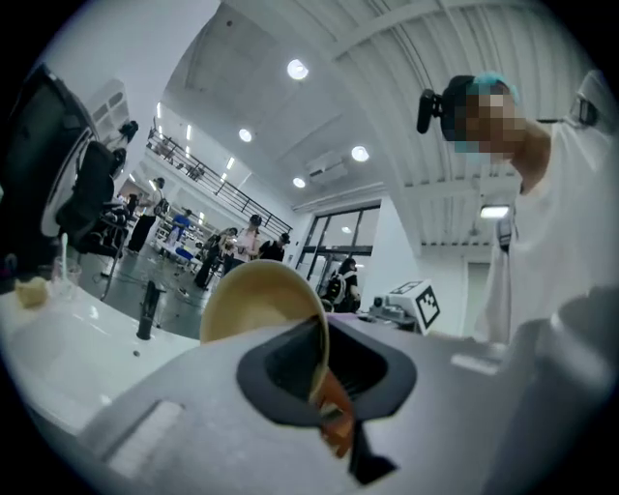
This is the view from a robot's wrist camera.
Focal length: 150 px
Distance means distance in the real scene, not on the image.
I'd like to know the distance between the spot at pixel column 186, row 250 and the spot at pixel column 427, row 256. About 4.16 m
For this image, is the camera closer to the spot at pixel column 196, row 284 or not, when compared with the spot at pixel column 352, row 135? Answer yes or no. Yes
How far does the spot at pixel column 186, row 250 lie from the point of view of this shot? About 1.01 m
how far away is the spot at pixel column 218, row 127 from the camera in this shot About 4.24 m
Depth comparison between the spot at pixel column 221, row 131 and the spot at pixel column 427, row 256: which is farther? The spot at pixel column 221, row 131
Based on this photo, what's the distance between the spot at pixel column 218, row 127 and the spot at pixel column 196, row 284? About 5.99 m
Next, the distance between the spot at pixel column 221, row 131 and the spot at pixel column 352, row 135. About 5.13 m
